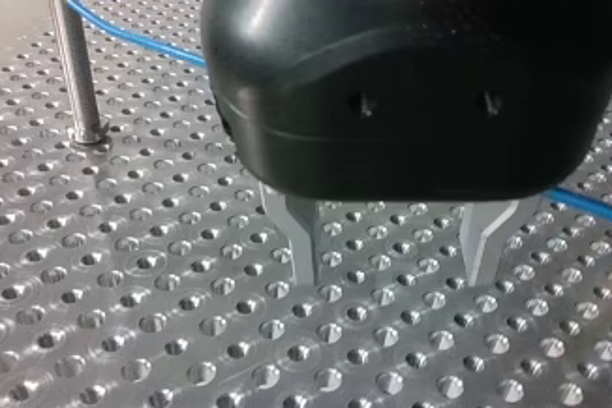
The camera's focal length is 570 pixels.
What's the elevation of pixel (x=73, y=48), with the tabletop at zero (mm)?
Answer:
47
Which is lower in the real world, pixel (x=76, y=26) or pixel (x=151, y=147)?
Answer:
pixel (x=151, y=147)
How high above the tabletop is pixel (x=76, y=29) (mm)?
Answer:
55
